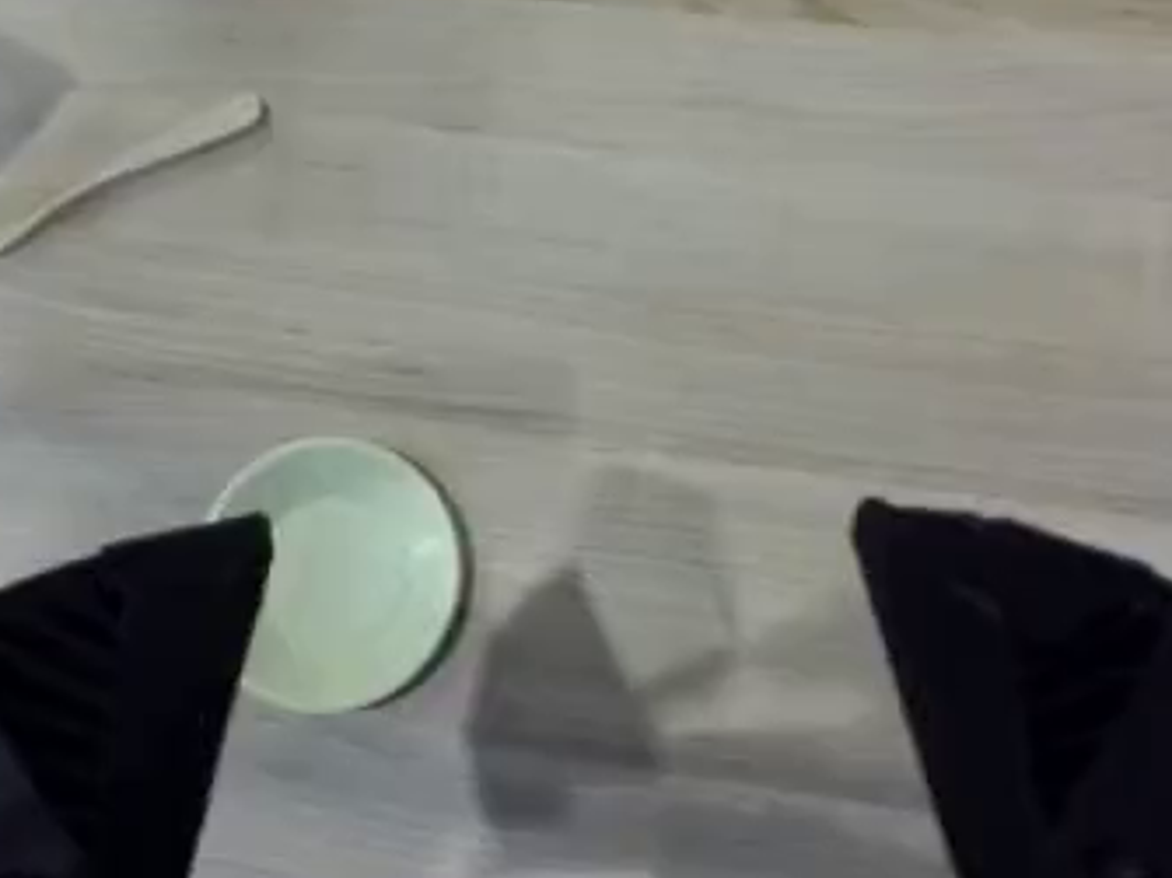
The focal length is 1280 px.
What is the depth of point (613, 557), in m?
0.370
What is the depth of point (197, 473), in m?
0.391
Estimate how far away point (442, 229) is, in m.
0.393
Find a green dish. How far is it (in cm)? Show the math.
Location: (369, 540)
Opposite edges: (320, 437), (370, 706)
Apparent size = √((370 − 320)² + (706 − 437)²) = 274 px
True size ≈ 7.9 cm
Depth = focal length × true size / apparent size = 1280 × 7.9 / 274 = 36.9 cm
